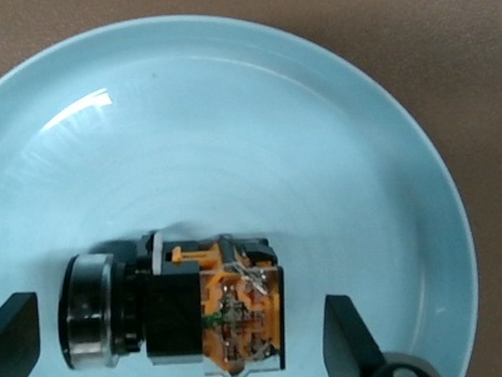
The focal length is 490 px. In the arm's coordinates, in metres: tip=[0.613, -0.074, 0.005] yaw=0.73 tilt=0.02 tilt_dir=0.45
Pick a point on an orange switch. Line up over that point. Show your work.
Orange switch: pixel (183, 313)
Where the gripper would land: (181, 321)
Gap right in the picture ≈ 0.001 m
Gap up in the picture ≈ 0.012 m
Picture right, in the arm's axes = (cos(yaw), sin(yaw)) = (cos(0.73), sin(0.73)) = (0.745, 0.667)
Picture up, in the arm's axes = (-sin(yaw), cos(yaw)) = (-0.667, 0.745)
Move = gap right × picture right + gap up × picture up = 0.001 × (0.745, 0.667) + 0.012 × (-0.667, 0.745) = (-0.007, 0.010) m
New position = tip + move = (0.613, -0.074) + (-0.007, 0.010) = (0.606, -0.064) m
Length of the move = √((-0.007)² + 0.010²) = 0.012 m
Lined up already (within 0.02 m)? 0.012 < 0.02, so yes
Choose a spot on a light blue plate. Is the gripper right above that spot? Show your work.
Light blue plate: pixel (183, 46)
Where the gripper would land: (181, 321)
Gap right in the picture ≈ 0.003 m
Gap up in the picture ≈ 0.092 m
Picture right, in the arm's axes = (cos(yaw), sin(yaw)) = (cos(0.73), sin(0.73)) = (0.745, 0.667)
Picture up, in the arm's axes = (-sin(yaw), cos(yaw)) = (-0.667, 0.745)
Move = gap right × picture right + gap up × picture up = 0.003 × (0.745, 0.667) + 0.092 × (-0.667, 0.745) = (-0.059, 0.071) m
New position = tip + move = (0.613, -0.074) + (-0.059, 0.071) = (0.554, -0.003) m
Length of the move = √((-0.059)² + 0.071²) = 0.092 m
Lined up (within 0.02 m)? 0.092 ≥ 0.02, so no
